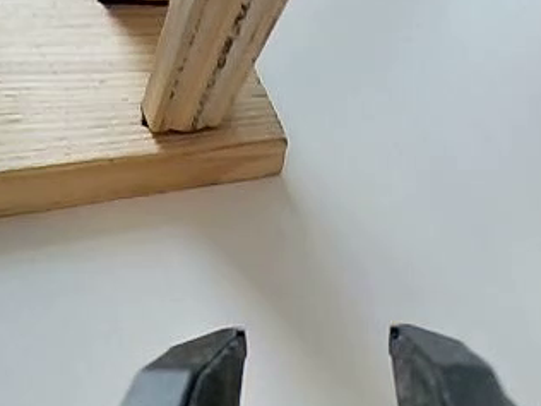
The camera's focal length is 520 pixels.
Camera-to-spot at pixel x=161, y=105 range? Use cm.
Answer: About 23.9 centimeters.
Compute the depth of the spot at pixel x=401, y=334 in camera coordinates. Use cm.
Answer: About 9.7 centimeters.
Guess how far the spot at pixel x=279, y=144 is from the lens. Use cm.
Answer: About 27.0 centimeters.
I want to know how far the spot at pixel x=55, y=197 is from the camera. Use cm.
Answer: About 24.3 centimeters.
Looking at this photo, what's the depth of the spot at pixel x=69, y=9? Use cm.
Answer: About 28.8 centimeters.
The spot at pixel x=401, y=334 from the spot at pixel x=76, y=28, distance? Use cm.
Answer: About 24.0 centimeters.
